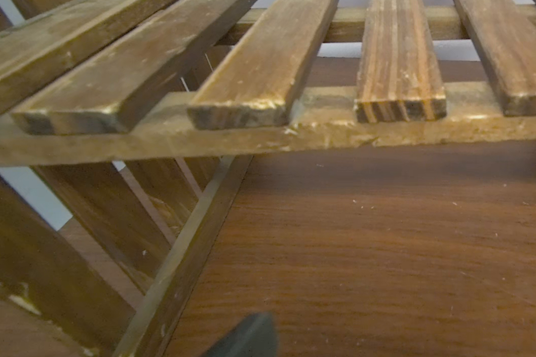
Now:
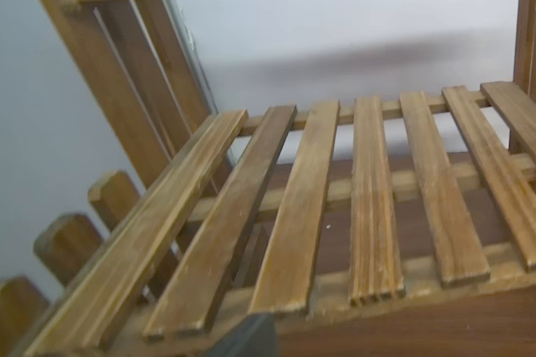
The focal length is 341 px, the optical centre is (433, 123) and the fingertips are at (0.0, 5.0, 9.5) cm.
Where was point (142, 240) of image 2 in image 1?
[63, 26]
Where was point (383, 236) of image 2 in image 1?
[412, 46]
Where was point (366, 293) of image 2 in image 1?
[383, 100]
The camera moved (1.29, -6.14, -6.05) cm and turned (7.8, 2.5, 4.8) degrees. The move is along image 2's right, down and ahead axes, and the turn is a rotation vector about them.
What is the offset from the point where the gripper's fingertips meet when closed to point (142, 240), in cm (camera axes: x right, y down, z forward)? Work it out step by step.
Match in image 1: (63, 26)
Lens distortion: small, but non-square pixels can throw off triangulation
Depth ≈ 17.5 cm
Right of the camera ≈ -15.0 cm
Down from the camera ≈ 5.5 cm
Offset = (right, down, depth) − fingertips = (-15.0, 5.5, 17.5) − (0.0, 5.0, 9.5) = (-15.0, 0.5, 8.0) cm
Between the fingers? no
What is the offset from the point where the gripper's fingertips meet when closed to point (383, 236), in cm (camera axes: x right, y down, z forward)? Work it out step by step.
Match in image 1: (412, 46)
Lens distortion: small, but non-square pixels can throw off triangulation
Depth ≈ 17.7 cm
Right of the camera ≈ -2.6 cm
Down from the camera ≈ 5.4 cm
Offset = (right, down, depth) − fingertips = (-2.6, 5.4, 17.7) − (0.0, 5.0, 9.5) = (-2.6, 0.4, 8.2) cm
Between the fingers? no
